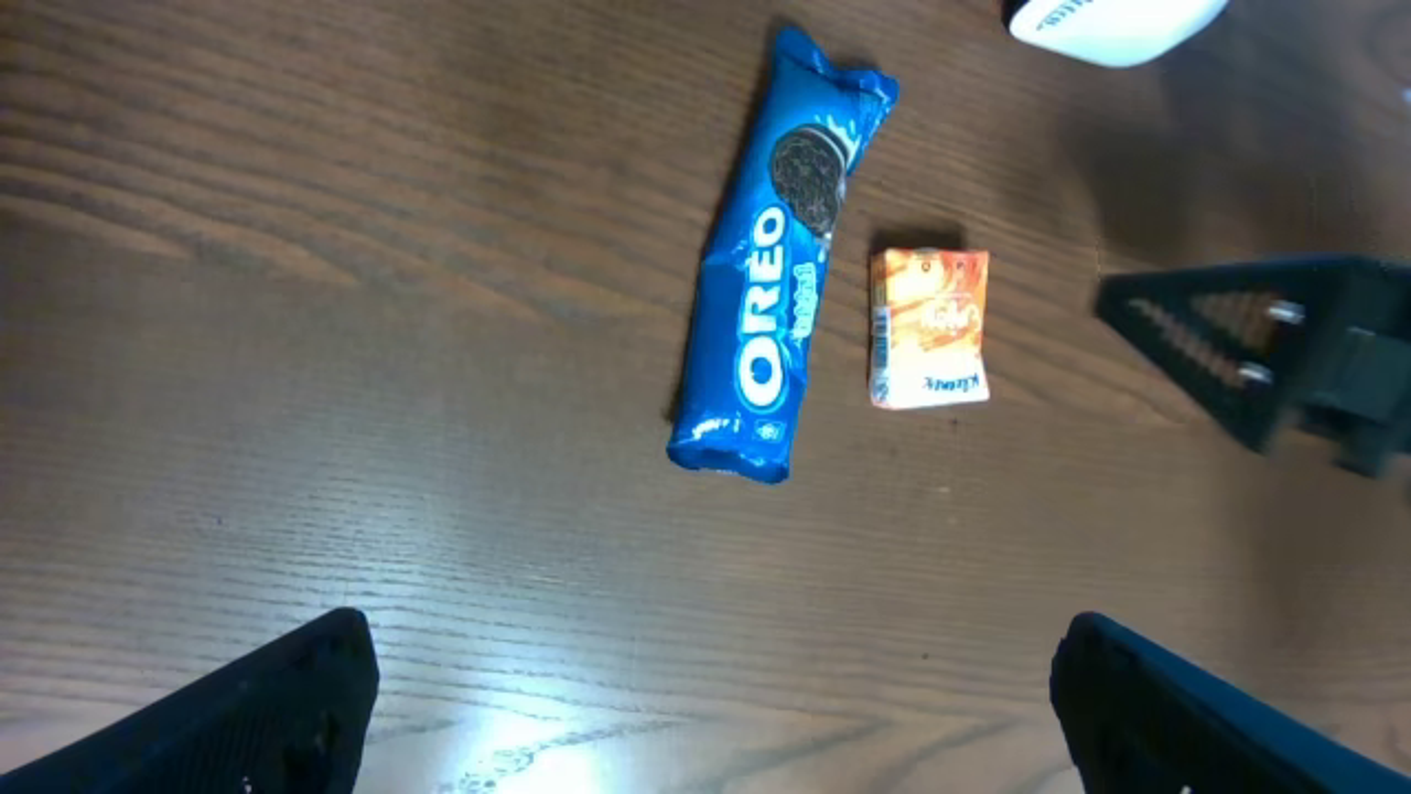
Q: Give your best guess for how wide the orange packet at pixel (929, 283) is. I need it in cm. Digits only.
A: 5.1
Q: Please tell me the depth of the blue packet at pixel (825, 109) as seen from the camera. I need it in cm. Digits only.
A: 31.0
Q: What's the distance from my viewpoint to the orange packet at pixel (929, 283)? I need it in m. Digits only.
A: 0.331
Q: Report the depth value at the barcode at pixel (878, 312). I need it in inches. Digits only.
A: 13.3
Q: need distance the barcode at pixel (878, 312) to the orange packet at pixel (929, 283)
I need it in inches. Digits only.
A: 1.0
